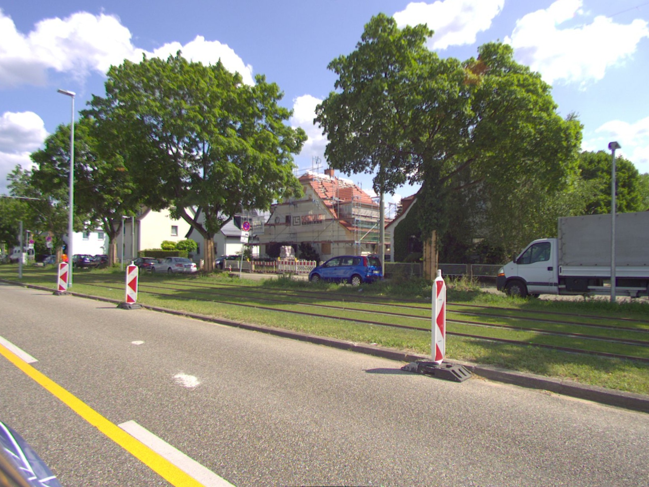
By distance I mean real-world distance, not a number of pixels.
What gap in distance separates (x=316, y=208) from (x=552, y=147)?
2789cm

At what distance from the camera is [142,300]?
1316 centimetres

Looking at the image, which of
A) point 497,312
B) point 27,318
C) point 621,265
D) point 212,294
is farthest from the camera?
point 212,294

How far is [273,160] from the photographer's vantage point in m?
25.7

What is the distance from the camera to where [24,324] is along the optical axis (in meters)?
8.61

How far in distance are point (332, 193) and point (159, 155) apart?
66.2 feet

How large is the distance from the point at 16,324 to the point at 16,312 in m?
2.26

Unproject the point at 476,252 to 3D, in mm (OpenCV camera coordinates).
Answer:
(8968, 518, 23661)

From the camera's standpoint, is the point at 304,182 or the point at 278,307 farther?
the point at 304,182

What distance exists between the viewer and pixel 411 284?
640 inches

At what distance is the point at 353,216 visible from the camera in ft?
124

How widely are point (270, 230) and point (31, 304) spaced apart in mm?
32217

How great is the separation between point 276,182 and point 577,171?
16.6 metres

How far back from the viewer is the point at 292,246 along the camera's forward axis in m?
41.2

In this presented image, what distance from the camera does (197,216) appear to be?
54.6m

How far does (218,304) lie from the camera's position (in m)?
12.8

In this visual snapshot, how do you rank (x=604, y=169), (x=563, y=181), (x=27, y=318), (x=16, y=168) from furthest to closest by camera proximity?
1. (x=16, y=168)
2. (x=604, y=169)
3. (x=563, y=181)
4. (x=27, y=318)

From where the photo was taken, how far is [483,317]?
395 inches

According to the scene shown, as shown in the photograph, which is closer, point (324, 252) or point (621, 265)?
point (621, 265)

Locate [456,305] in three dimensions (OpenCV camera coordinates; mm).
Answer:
(4046, 1861, 12342)

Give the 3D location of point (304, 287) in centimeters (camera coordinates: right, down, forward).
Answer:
(-89, 194, 1863)

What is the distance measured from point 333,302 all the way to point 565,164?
354 inches

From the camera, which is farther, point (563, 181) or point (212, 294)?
point (212, 294)
